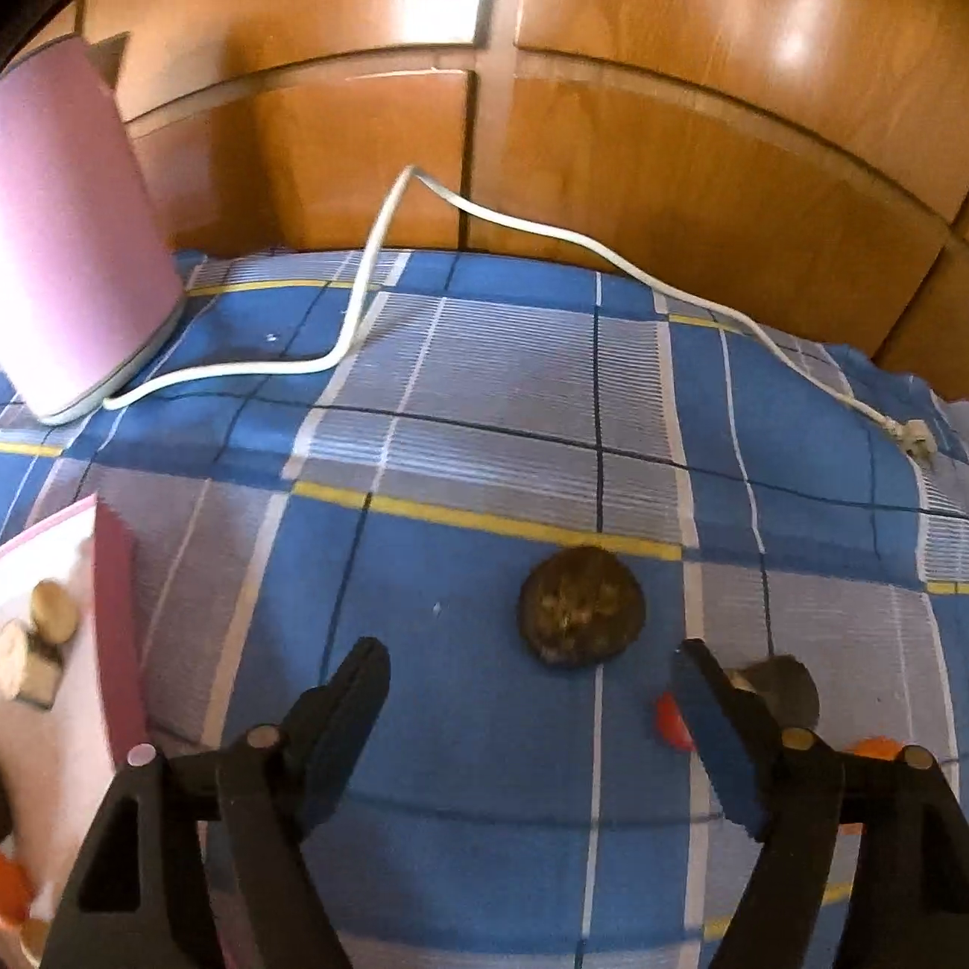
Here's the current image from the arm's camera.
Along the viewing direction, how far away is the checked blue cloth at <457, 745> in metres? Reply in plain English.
0.133 m.
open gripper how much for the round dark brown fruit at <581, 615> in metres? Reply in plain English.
Something like 0.043 m.
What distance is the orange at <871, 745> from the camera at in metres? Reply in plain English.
Its depth is about 0.122 m.
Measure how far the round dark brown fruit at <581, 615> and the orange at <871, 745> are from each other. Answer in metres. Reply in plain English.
roughly 0.129 m
